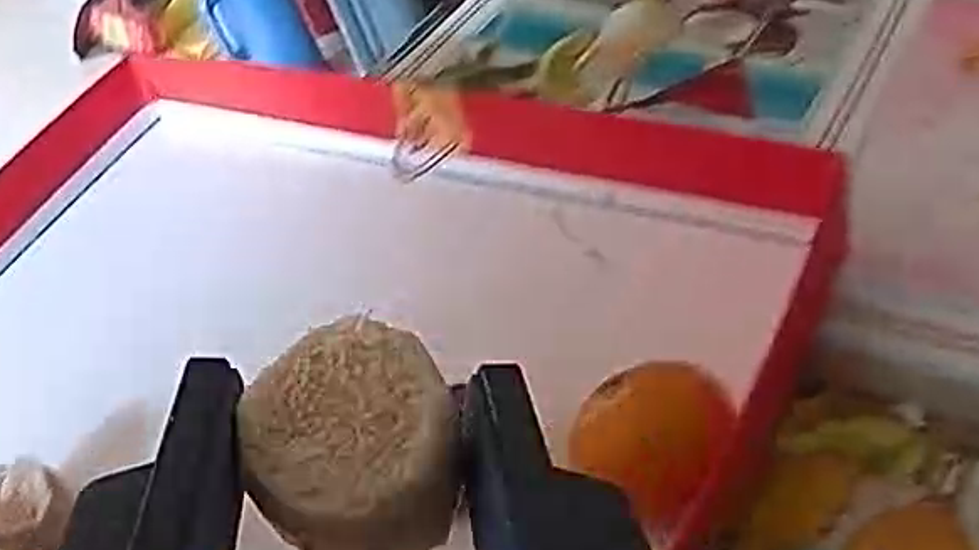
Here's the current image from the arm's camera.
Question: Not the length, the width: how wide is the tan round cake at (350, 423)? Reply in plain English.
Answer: Looks like 23 millimeters.

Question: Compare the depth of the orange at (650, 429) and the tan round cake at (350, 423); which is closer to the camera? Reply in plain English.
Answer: the tan round cake

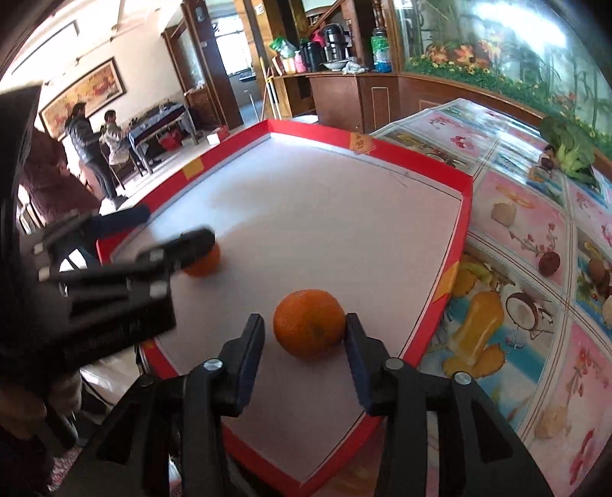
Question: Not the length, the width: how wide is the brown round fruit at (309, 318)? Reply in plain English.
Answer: Looks like 33 millimeters.

